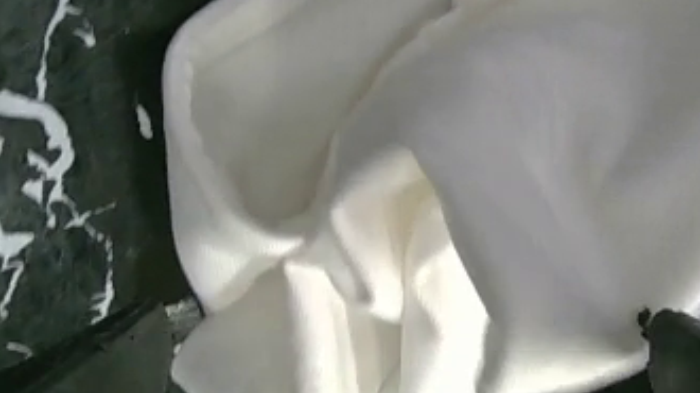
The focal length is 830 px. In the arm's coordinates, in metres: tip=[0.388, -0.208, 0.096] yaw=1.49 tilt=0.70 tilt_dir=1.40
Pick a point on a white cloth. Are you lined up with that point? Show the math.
White cloth: pixel (514, 111)
Spot straight below the gripper: (344, 242)
Gap right in the image ~ 0.036 m
Gap up in the image ~ 0.019 m
Image right, in the arm's axes = (cos(yaw), sin(yaw)) = (cos(1.49), sin(1.49)) = (0.081, 0.997)
Image up, in the arm's axes = (-sin(yaw), cos(yaw)) = (-0.997, 0.081)
Move = gap right * image right + gap up * image up = 0.036 * (0.081, 0.997) + 0.019 * (-0.997, 0.081) = (-0.016, 0.037) m
Target = tip + move = (0.388, -0.208) + (-0.016, 0.037) = (0.372, -0.171) m
Length of the move = sqrt((-0.016)**2 + 0.037**2) = 0.040 m
Lined up (within 0.02 m)? 0.040 >= 0.02, so no
